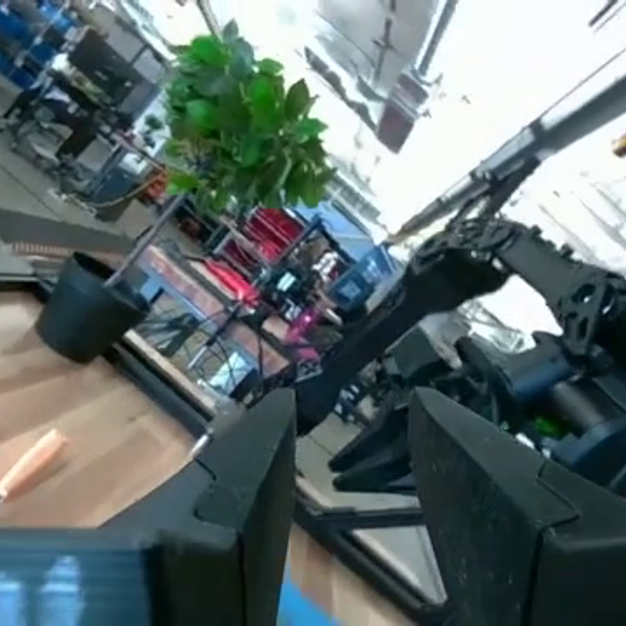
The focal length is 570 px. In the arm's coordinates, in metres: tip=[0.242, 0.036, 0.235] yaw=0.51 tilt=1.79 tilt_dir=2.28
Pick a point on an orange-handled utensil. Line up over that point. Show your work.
Orange-handled utensil: at (39, 458)
Spot straight below the gripper: below the image
Error right in the image ≈ -0.104 m
Error up in the image ≈ 0.348 m
Image right, in the arm's axes = (cos(yaw), sin(yaw)) = (cos(0.51), sin(0.51)) = (0.873, 0.488)
Image up, in the arm's axes = (-sin(yaw), cos(yaw)) = (-0.488, 0.873)
Move = error right × image right + error up × image up = -0.104 × (0.873, 0.488) + 0.348 × (-0.488, 0.873) = (-0.261, 0.253) m
Goal = tip + move = (0.242, 0.036) + (-0.261, 0.253) = (-0.019, 0.289) m
Length of the move = √((-0.261)² + 0.253²) = 0.363 m
Lined up to begin with (within 0.02 m)? 0.363 ≥ 0.02, so no
